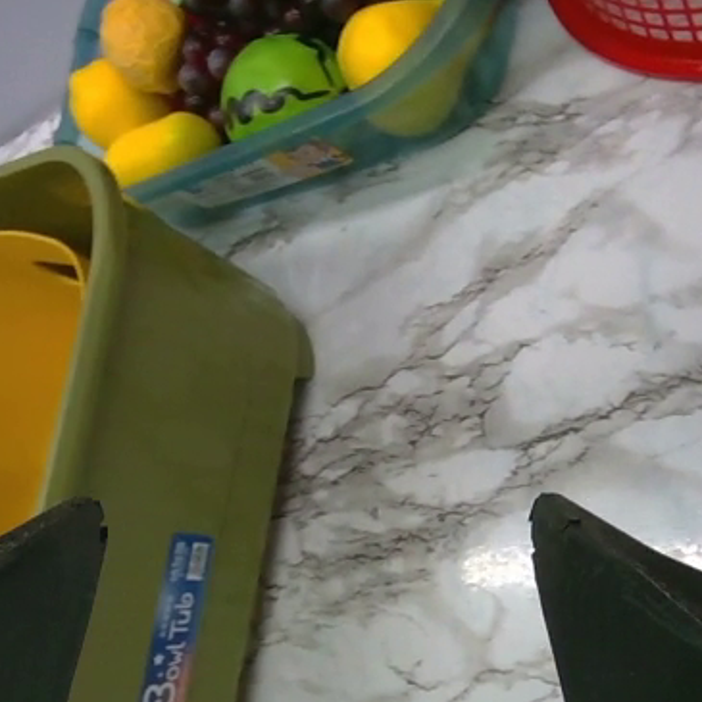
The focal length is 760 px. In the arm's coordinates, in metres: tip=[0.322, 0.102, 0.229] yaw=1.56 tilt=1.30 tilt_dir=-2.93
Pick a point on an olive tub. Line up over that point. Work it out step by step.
Olive tub: pixel (185, 429)
Going straight down, the gripper lands at: (655, 598)
Offset right in the picture ≈ -0.177 m
Offset up in the picture ≈ 0.084 m
Picture right, in the arm's axes = (cos(yaw), sin(yaw)) = (cos(1.56), sin(1.56)) = (0.011, 1.000)
Picture up, in the arm's axes = (-sin(yaw), cos(yaw)) = (-1.000, 0.011)
Move = offset right × picture right + offset up × picture up = -0.177 × (0.011, 1.000) + 0.084 × (-1.000, 0.011) = (-0.086, -0.176) m
Goal = tip + move = (0.322, 0.102) + (-0.086, -0.176) = (0.236, -0.074) m
Length of the move = √((-0.086)² + (-0.176)²) = 0.196 m
Lined up before the move (within 0.02 m)? 0.196 ≥ 0.02, so no
